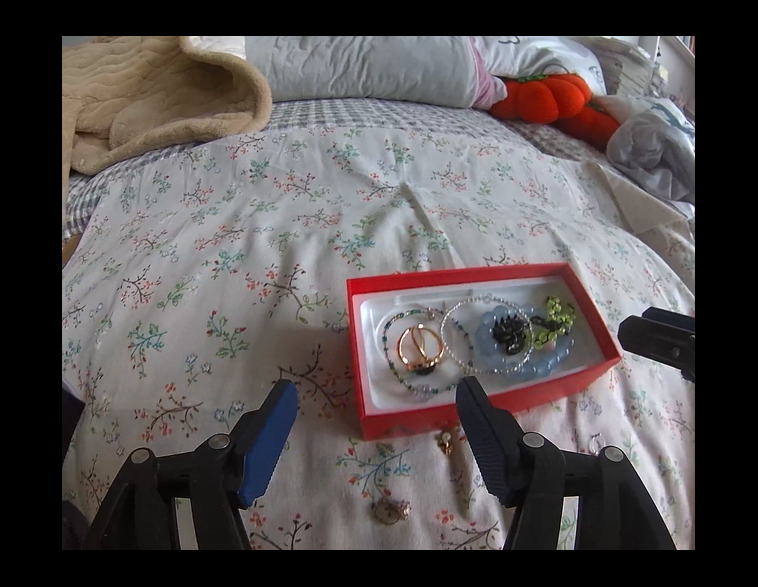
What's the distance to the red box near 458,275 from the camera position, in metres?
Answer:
Depth: 0.198m.
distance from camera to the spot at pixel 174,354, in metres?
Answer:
That's 0.193m.
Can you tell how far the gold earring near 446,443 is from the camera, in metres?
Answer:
Roughly 0.177m.
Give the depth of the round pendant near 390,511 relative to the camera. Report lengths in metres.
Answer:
0.146m from the camera.
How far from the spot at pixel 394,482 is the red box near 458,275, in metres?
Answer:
Around 0.146m, point to point.
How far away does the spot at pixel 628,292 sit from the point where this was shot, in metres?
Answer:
0.270m.
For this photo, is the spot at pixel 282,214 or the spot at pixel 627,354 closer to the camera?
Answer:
The spot at pixel 627,354, it seems.
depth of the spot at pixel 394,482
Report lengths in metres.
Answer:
The spot at pixel 394,482 sits about 0.159m away.
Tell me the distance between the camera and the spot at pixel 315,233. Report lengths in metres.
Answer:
It's 0.295m away.
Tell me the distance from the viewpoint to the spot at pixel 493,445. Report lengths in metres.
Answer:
Its depth is about 0.073m.
